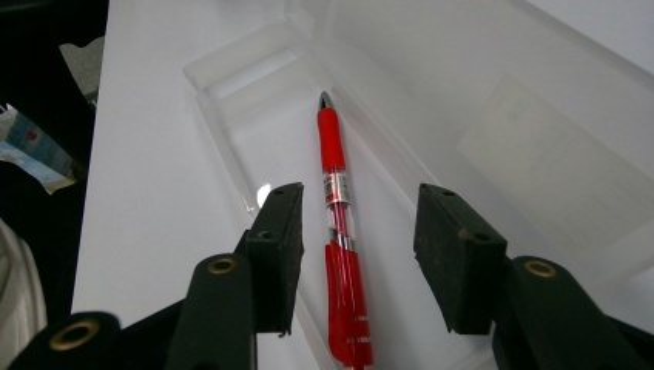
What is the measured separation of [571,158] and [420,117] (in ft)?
0.22

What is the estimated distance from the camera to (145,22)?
10.79 inches

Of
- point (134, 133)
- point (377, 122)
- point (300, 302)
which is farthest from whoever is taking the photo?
point (134, 133)

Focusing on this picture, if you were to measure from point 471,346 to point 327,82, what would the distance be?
0.15 metres

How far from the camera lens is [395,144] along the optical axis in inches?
6.74

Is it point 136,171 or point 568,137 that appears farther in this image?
point 136,171

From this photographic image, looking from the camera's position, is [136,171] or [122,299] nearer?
[122,299]

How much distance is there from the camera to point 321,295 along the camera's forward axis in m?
0.14

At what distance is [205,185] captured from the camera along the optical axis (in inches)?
7.21

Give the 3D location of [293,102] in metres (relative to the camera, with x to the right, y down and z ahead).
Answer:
(-0.019, -0.050, 0.200)

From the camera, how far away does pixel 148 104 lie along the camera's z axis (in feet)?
0.74

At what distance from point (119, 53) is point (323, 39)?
16.5cm

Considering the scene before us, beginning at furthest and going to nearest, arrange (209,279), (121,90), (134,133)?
(121,90), (134,133), (209,279)

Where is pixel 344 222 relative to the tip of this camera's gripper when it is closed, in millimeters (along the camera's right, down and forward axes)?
(-1, 8, 35)

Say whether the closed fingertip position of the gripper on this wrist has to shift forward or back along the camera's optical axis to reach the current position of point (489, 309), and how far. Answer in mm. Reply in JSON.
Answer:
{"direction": "back", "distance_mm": 39}

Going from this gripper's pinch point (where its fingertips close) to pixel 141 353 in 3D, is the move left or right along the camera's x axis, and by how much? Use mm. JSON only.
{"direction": "left", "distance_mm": 43}

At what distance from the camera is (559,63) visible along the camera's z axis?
0.277ft

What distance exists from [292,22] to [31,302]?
0.28m

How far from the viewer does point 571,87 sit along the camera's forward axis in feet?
0.27

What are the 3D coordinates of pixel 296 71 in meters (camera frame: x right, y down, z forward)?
(-0.018, -0.072, 0.212)

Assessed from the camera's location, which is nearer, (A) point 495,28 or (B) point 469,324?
(B) point 469,324

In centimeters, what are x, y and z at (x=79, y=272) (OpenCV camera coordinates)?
(-12.7, 4.4, 17.1)

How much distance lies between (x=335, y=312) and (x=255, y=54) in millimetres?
172

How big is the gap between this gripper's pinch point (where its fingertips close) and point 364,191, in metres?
0.05

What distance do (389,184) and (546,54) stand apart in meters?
0.09

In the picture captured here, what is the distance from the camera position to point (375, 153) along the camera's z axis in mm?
172

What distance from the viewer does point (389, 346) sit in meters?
0.13
